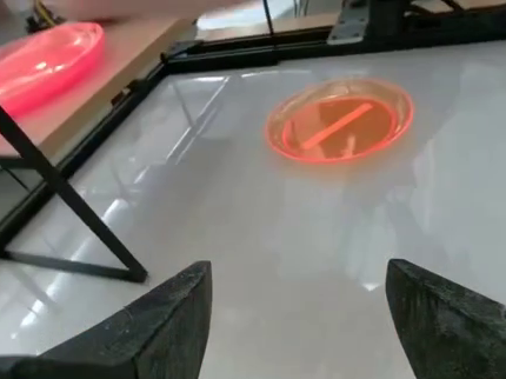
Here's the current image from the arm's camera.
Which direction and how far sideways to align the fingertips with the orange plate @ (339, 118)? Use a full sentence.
The lateral offset of the orange plate @ (339, 118) from the gripper fingertips is 7.3 centimetres right.
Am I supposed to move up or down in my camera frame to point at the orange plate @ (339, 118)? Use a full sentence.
To aim directly at the orange plate @ (339, 118), the end effector must shift, in its own camera frame, up.
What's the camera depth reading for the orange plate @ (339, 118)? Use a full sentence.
Measured from the camera, the orange plate @ (339, 118) is 43.6 centimetres away.
